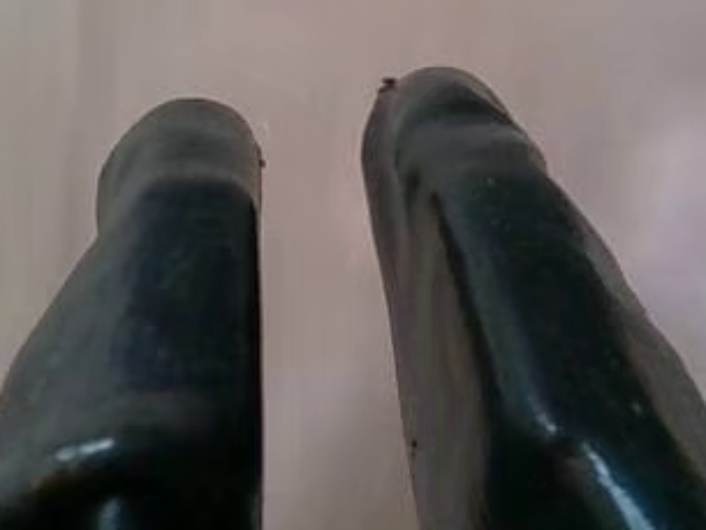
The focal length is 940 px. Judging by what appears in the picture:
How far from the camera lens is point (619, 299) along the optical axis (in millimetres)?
64

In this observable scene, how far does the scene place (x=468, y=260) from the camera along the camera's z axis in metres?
0.065

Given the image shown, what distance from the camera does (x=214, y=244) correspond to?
0.064 m

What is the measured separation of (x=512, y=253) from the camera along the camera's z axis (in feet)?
0.209

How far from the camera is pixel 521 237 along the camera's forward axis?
6.5cm
